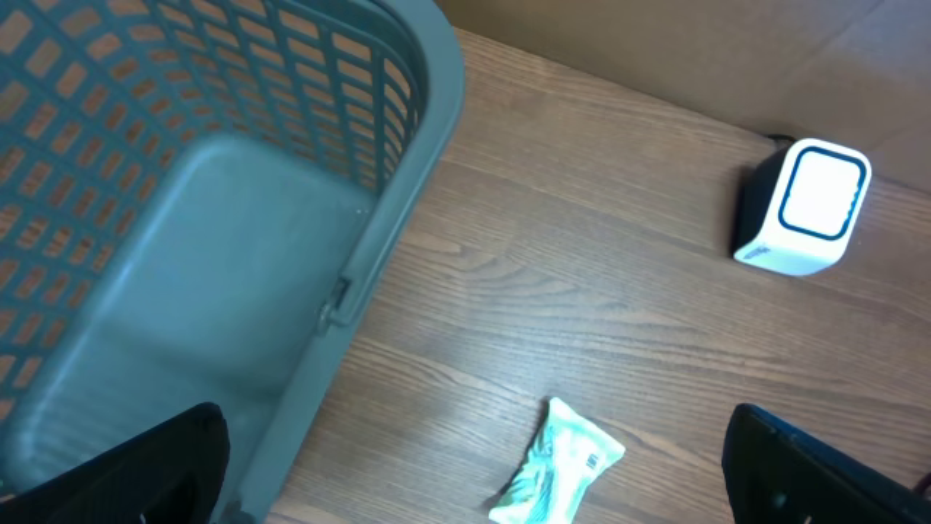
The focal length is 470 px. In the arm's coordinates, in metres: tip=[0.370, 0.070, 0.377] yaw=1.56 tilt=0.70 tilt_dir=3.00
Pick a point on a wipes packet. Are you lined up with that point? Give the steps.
Wipes packet: pixel (573, 451)
Going straight down, the gripper lands at: (421, 390)
Offset right in the picture ≈ 0.142 m
Offset up in the picture ≈ -0.053 m
Picture right, in the arm's axes = (cos(yaw), sin(yaw)) = (cos(1.56), sin(1.56)) = (0.011, 1.000)
Picture up, in the arm's axes = (-sin(yaw), cos(yaw)) = (-1.000, 0.011)
Move = offset right × picture right + offset up × picture up = 0.142 × (0.011, 1.000) + (-0.053) × (-1.000, 0.011) = (0.055, 0.141) m
Goal = tip + move = (0.370, 0.070) + (0.055, 0.141) = (0.425, 0.211) m
Distance to move = √(0.055² + 0.141²) = 0.151 m
Lined up (within 0.02 m)? 0.151 ≥ 0.02, so no
